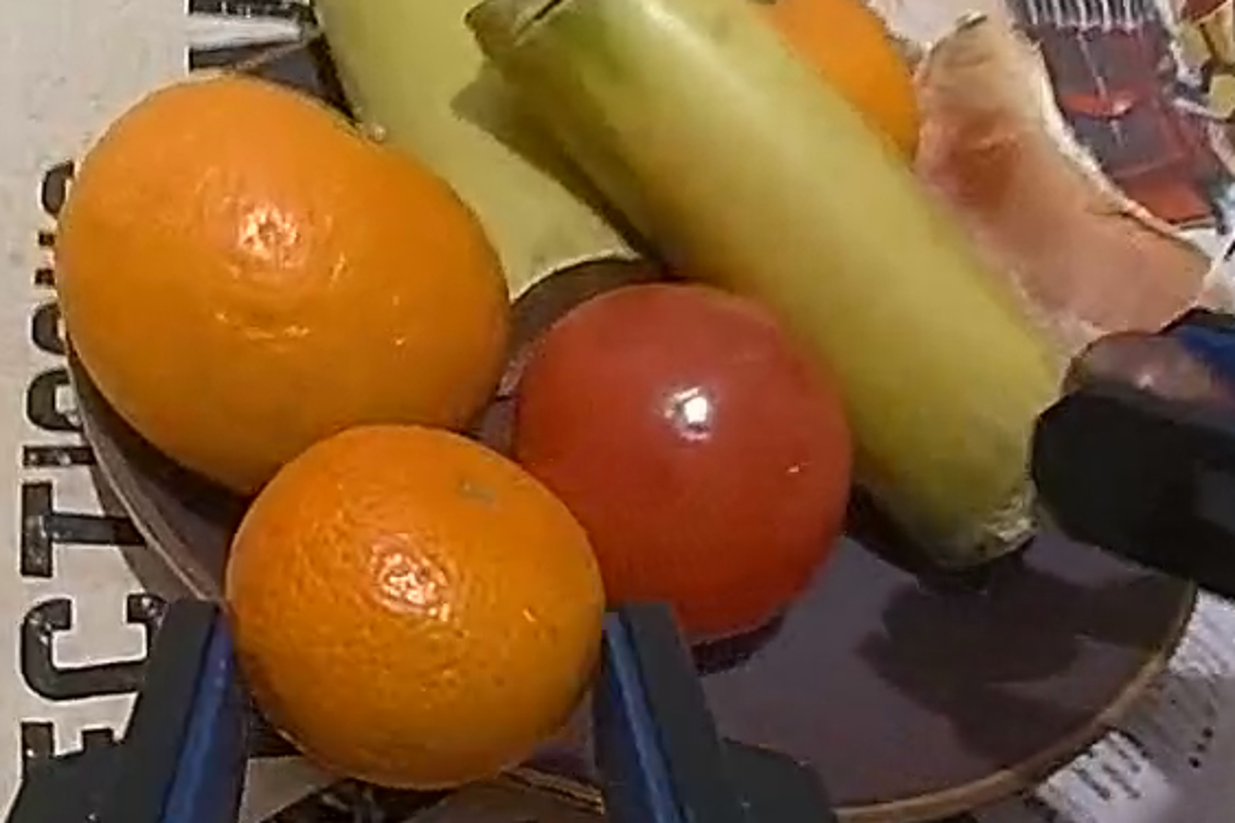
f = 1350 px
A list of the two items meant to run from left to right was accidentally written right to left. Which item heads that mistaken list, the red tomato at column 685, row 455 or the small mandarin at column 417, row 609?
A. the small mandarin
B. the red tomato
B
If some code reports x(the red tomato at column 685, row 455) < x(the small mandarin at column 417, row 609) for this photo, which way across the image, right or left, does its x-axis run?
A. right
B. left
B
If the camera turned toward the dark brown plate at column 999, row 707 and badly overshot, from which edge of the view would the dark brown plate at column 999, row 707 leave, right or left?
A. right
B. left
B
